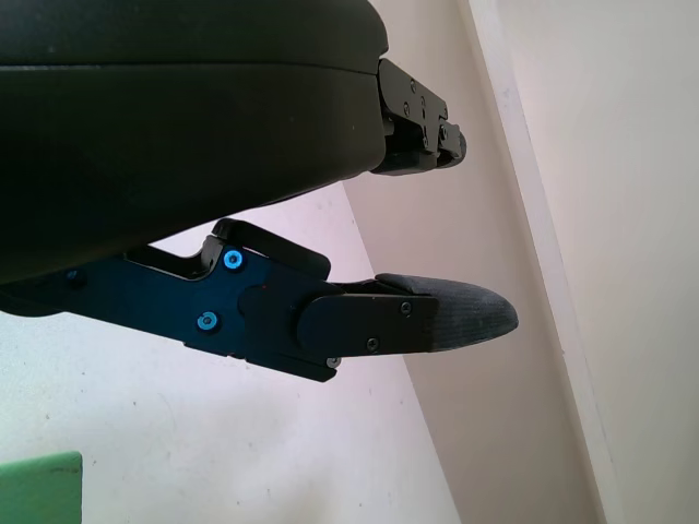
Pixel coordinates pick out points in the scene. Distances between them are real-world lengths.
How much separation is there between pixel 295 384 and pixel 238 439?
72mm

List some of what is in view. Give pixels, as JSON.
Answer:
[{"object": "green block", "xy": [40, 487]}]

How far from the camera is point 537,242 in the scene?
464mm

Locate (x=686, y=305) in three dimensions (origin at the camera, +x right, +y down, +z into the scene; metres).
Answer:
(0.369, 0.052, 0.464)

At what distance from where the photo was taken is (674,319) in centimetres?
47.1

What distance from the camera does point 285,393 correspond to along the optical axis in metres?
0.304

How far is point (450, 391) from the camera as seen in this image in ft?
1.793

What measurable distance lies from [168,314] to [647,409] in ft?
1.962

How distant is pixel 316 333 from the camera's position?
85 mm

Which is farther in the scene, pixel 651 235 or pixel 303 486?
pixel 651 235

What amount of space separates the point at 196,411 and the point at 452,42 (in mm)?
433

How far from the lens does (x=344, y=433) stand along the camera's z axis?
1.179 ft

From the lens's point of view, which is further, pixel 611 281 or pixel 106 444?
pixel 611 281

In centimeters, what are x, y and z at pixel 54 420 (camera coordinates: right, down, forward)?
(-11.6, 6.4, 16.8)

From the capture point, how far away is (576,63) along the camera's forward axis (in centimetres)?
43.5

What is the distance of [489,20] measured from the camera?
1.395ft

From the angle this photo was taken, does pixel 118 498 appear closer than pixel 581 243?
Yes
